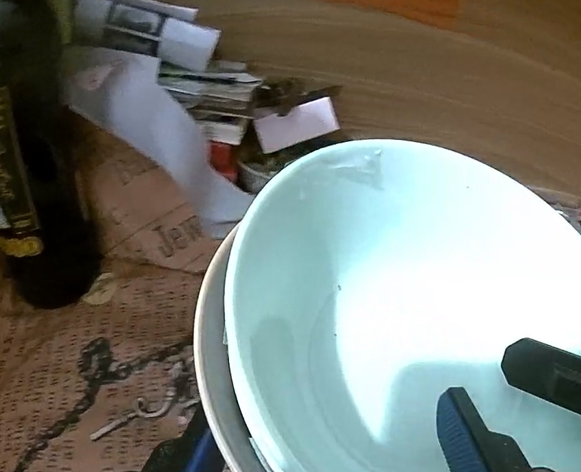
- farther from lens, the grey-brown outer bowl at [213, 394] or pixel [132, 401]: Pixel [132, 401].
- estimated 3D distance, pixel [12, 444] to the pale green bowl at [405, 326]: 8.5 inches.
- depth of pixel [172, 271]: 11.8 inches.
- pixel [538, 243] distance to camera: 5.9 inches.
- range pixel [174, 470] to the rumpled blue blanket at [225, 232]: No rumpled blue blanket in this image.
